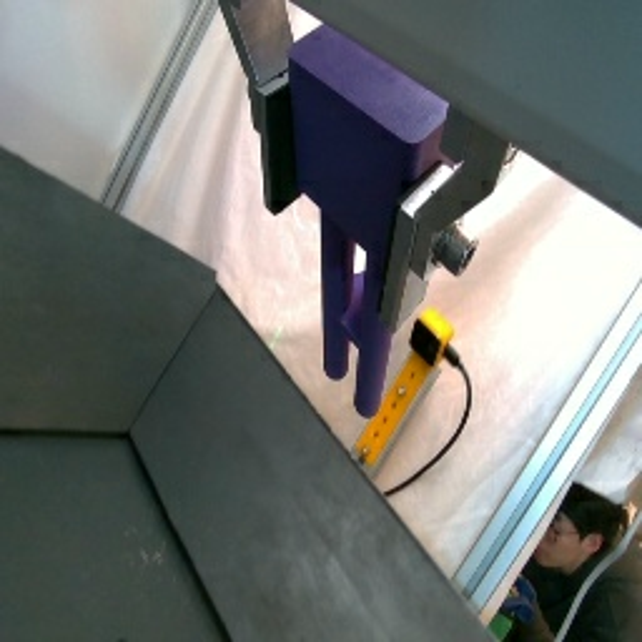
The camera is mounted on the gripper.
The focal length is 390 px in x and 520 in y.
Pixel (216, 211) closer than pixel (124, 623)? True or false? false
What depth does the camera see pixel (477, 109) at? Roughly is fine. 66 mm
Please verify whether the lens is less than 800 mm from pixel (450, 542). True or false? true
